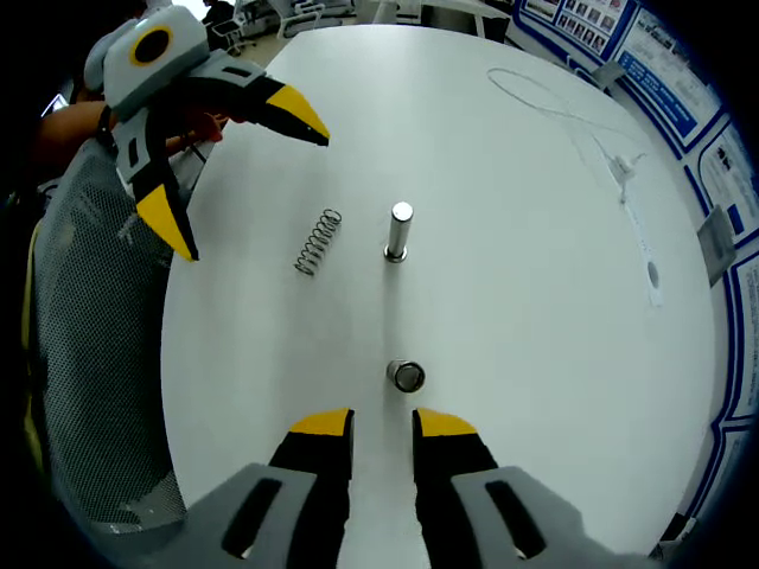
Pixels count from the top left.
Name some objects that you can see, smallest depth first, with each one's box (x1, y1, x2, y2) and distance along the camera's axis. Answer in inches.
metal cylinder: [387, 360, 426, 394], 4.4 in
metal cylinder: [384, 202, 413, 263], 6.8 in
metal spring: [294, 209, 343, 276], 7.4 in

